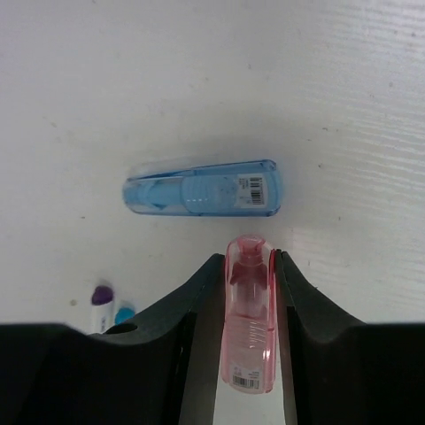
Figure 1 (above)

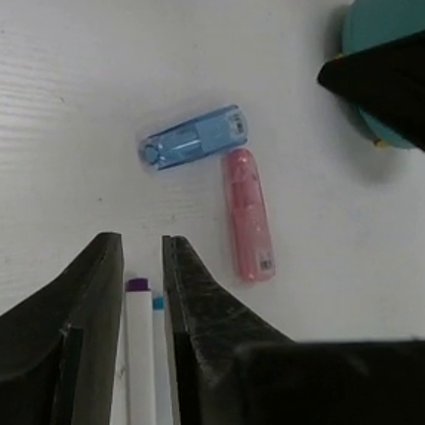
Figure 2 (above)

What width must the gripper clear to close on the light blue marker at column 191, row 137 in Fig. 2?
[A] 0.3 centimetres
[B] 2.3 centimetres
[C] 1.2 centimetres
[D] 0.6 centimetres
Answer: B
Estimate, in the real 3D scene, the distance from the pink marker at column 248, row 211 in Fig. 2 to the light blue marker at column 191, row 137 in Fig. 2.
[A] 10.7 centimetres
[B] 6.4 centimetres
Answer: B
